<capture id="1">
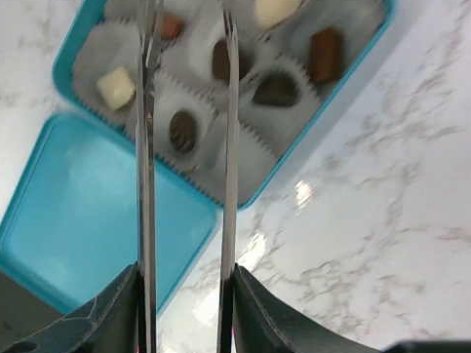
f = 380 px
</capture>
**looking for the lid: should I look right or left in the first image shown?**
left

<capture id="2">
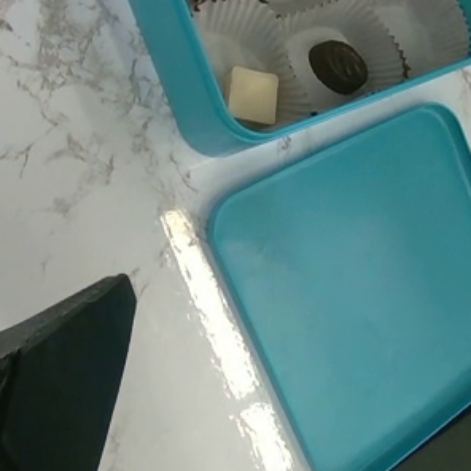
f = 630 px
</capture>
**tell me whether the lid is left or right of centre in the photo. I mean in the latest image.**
right

